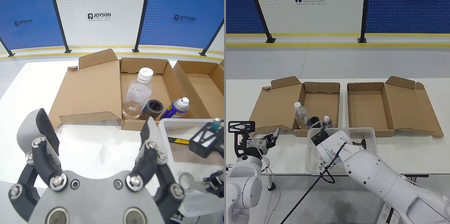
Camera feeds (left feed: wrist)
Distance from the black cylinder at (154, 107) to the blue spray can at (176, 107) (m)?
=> ~0.061 metres
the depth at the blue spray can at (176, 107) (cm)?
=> ~30.0 centimetres
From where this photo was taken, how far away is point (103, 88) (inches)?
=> ~15.1 inches
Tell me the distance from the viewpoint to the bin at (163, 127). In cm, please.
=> ~26.1 centimetres
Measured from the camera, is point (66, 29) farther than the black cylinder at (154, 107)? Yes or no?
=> Yes
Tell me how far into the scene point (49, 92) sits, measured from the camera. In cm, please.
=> ~42.7 centimetres
